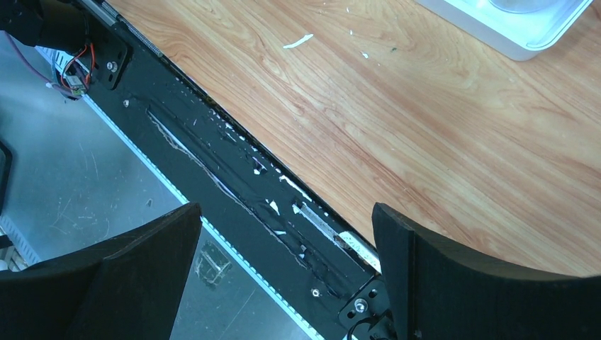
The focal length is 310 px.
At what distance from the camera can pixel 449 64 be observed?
0.255m

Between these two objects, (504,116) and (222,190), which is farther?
(222,190)

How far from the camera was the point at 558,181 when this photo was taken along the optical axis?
0.769 ft

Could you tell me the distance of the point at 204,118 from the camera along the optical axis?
370 millimetres

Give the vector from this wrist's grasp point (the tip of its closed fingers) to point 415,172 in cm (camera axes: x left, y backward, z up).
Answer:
(-11.3, -12.8, 1.6)

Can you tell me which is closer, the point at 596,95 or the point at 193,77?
the point at 596,95

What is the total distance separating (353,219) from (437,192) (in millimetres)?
84

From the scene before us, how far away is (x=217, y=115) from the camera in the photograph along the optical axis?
0.363 meters

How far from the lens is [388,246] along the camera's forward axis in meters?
0.124

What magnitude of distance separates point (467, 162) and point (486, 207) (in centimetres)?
4.1

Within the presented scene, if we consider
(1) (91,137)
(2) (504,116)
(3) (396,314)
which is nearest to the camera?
(3) (396,314)

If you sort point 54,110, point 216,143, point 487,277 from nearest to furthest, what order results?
point 487,277
point 216,143
point 54,110

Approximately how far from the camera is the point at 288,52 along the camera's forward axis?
314 mm

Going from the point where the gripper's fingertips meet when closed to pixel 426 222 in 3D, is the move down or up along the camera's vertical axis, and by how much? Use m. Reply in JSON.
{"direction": "down", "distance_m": 0.030}

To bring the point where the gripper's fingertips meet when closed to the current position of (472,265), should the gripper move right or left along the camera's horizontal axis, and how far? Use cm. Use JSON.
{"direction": "right", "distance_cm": 4.7}

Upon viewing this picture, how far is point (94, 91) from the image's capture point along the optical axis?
0.443 meters

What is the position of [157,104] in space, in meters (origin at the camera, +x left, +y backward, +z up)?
(0.184, -0.398, 0.084)

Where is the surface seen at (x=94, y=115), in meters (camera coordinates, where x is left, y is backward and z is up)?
(0.305, -0.452, 0.079)

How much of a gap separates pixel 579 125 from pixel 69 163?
0.645 meters

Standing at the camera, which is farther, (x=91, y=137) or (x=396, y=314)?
(x=91, y=137)

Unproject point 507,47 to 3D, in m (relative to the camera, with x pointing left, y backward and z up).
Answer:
(-0.153, -0.220, 0.088)

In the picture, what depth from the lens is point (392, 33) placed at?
27.1 cm

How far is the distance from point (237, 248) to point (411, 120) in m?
0.246

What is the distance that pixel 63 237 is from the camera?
525mm

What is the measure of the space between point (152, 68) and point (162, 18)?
6.3cm

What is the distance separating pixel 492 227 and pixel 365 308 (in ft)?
0.473

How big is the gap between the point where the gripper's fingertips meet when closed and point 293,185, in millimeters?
184
